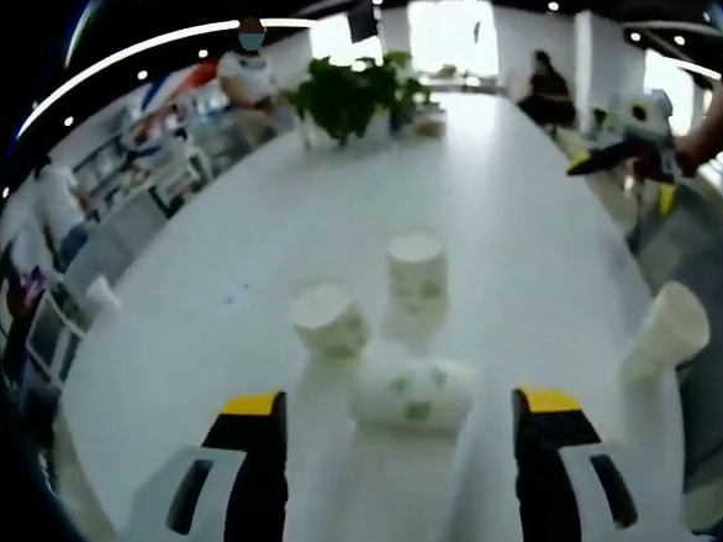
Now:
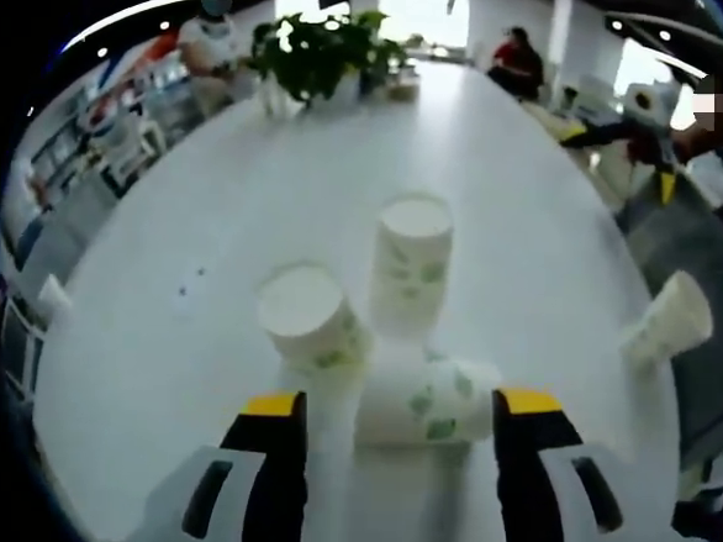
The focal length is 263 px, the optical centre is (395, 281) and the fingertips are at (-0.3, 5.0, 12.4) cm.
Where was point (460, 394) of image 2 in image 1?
[435, 386]
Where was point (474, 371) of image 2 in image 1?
[454, 369]
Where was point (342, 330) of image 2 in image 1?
[346, 330]
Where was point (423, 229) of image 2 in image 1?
[419, 255]
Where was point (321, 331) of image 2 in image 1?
[325, 330]
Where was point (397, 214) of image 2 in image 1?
[403, 242]
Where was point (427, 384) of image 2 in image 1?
[408, 375]
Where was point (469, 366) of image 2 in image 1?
[451, 364]
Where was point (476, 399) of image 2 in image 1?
[449, 391]
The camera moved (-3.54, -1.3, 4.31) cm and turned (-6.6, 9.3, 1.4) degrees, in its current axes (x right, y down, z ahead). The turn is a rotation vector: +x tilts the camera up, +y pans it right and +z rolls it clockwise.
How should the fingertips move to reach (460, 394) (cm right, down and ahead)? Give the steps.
In image 1: (435, 386)
Lens distortion: small
Corrected for the turn = (435, 386) rotated by (6.6, -9.3, -1.4) degrees = (393, 351)
Parallax in x = 393 - 460 = -67 px
Pixels from centre = 393 - 395 = -2 px
Depth = (focal length × move right - pixels from centre × move ahead) / parallax = (263 × (-3.54) - (-2) × 4.31) / (-67) = (-931.02 - (-8.62)) / (-67) = -922.4 / (-67) = 13.8 cm
Right of the camera ≈ 3.7 cm
Down from the camera ≈ 6.5 cm
From the fingertips = (right, down, depth) - fingertips = (3.7, 6.5, 13.8) - (-0.3, 5.0, 12.4) = (4.0, 1.5, 1.4) cm
Between the fingers? maybe
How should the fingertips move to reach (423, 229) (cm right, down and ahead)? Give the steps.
In image 1: (419, 255)
Lens distortion: small
Corrected for the turn = (419, 255) rotated by (6.6, -9.3, -1.4) degrees = (375, 224)
Parallax in x = 375 - 423 = -48 px
Pixels from centre = 375 - 395 = -20 px
Depth = (focal length × move right - pixels from centre × move ahead) / parallax = (263 × (-3.54) - (-20) × 4.31) / (-48) = (-931.02 - (-86.2)) / (-48) = -844.82 / (-48) = 17.6 cm
Right of the camera = (x - centre x) × depth / focal length = (423 - 395) × 17.6 / 263 = 1.9 cm
Down from the camera = (y - centre y) × depth / focal length = (229 - 281) × 17.6 / 263 = -3.5 cm
From the fingertips = (right, down, depth) - fingertips = (1.9, -3.5, 17.6) - (-0.3, 5.0, 12.4) = (2.2, -8.5, 5.2) cm
Between the fingers? no
